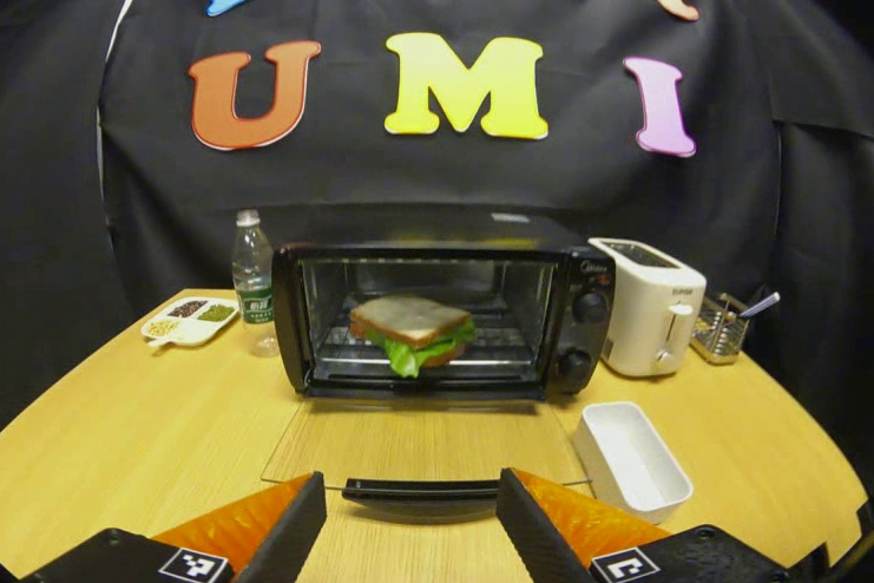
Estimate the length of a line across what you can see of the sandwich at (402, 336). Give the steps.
Physical size: about 13.1 cm
Endpoints: (359, 336), (474, 336)
Apparent size = 474 - 359 = 115 px
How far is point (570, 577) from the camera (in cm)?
6.7
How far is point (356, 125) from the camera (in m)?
0.651
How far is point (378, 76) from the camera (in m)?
0.615
